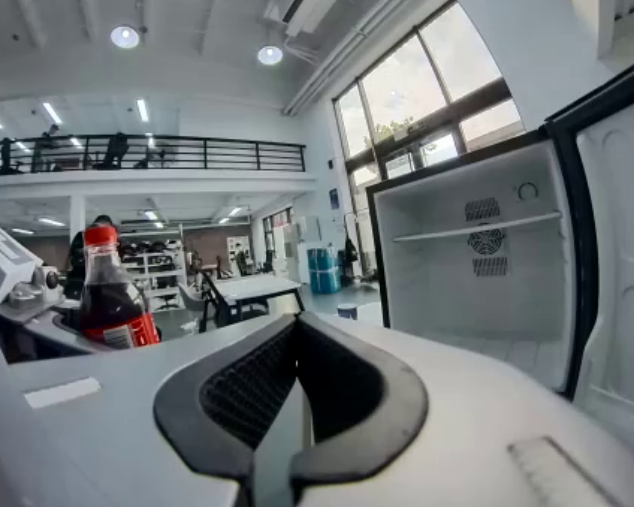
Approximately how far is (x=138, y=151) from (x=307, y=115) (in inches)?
159.63

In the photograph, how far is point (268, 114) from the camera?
470.8 centimetres

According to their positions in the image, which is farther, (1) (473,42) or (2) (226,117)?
(2) (226,117)

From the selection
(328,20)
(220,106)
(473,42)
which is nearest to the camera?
(473,42)

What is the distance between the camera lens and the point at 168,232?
14.696 ft

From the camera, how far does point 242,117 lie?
172.05 inches

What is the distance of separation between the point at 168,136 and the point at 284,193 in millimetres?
3114

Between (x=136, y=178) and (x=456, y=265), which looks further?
(x=136, y=178)

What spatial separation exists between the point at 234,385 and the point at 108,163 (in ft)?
18.296

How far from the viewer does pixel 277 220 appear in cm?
591.5

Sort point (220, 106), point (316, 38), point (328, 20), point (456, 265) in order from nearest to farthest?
1. point (456, 265)
2. point (328, 20)
3. point (316, 38)
4. point (220, 106)

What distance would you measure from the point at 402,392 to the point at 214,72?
5818mm

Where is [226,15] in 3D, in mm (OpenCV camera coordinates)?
(-1579, -4182, 2432)

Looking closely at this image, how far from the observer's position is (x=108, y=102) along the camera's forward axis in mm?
2744

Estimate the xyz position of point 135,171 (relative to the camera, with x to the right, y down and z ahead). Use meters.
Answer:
(-3.605, -1.483, 3.438)

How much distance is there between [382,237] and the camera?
528 millimetres

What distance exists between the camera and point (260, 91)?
4311 millimetres

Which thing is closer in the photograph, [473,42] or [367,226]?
[473,42]

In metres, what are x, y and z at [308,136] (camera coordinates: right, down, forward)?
(-0.172, -2.871, 5.068)

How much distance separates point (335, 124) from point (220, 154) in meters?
2.686

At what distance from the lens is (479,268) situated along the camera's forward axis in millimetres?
542

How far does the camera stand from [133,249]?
4.116m

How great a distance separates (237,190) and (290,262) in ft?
7.206
